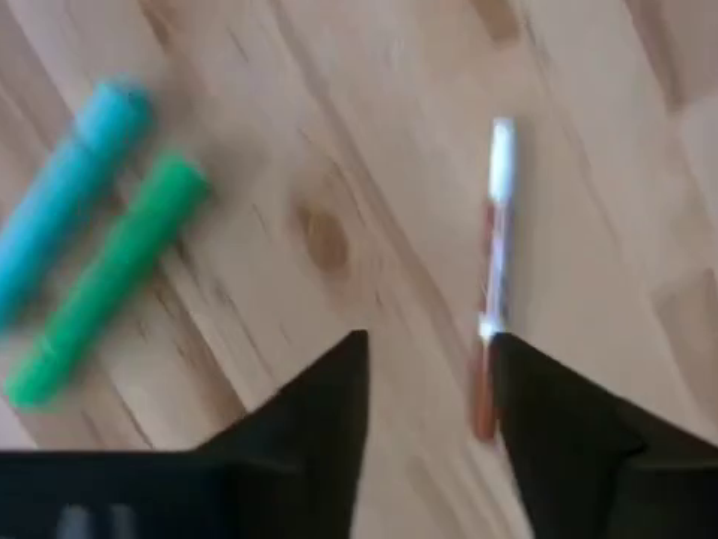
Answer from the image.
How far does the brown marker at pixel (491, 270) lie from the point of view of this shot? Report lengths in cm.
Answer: 21.1
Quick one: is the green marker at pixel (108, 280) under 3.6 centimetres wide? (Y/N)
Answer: Y
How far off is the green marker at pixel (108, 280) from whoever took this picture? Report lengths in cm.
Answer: 19.5
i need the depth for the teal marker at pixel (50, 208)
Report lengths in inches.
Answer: 7.6
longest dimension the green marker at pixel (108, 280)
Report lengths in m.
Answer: 0.127
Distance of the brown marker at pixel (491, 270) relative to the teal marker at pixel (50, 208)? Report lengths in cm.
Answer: 18.4
